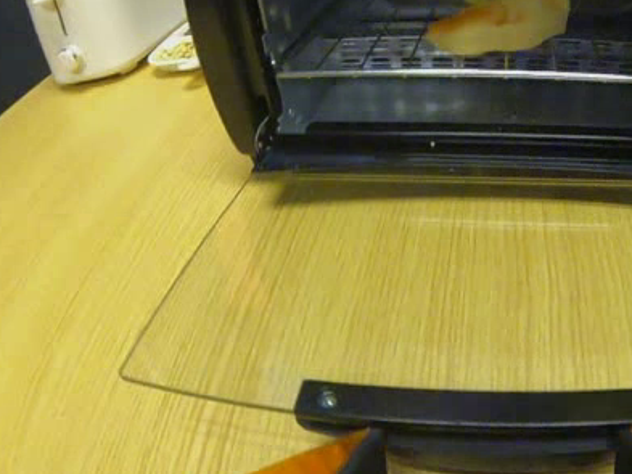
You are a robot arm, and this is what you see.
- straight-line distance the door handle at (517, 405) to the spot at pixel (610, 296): 88 mm
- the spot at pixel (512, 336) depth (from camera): 197 mm
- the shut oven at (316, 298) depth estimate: no shut oven in view
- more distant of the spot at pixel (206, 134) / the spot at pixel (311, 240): the spot at pixel (206, 134)
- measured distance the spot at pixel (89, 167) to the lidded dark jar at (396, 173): not in frame
